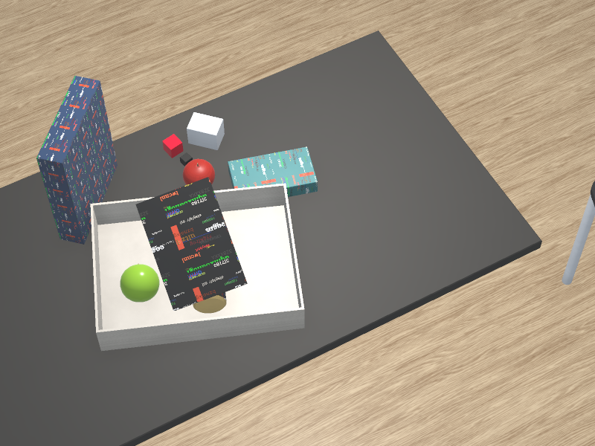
Question: Going by depth from the camera, is pixel 532,409 the nearer one relative to pixel 120,355? Reply YES or NO.
Answer: NO

Question: dist the cube seen at 172,146 to the book seen at 191,244 (m)?
Answer: 0.33

Question: Depth estimate for the cube seen at 172,146, please. Give it in m.
Answer: 2.70

Question: In terms of depth, which comes first from the camera: pixel 7,42 or the book seen at 191,244?
Answer: book seen at 191,244

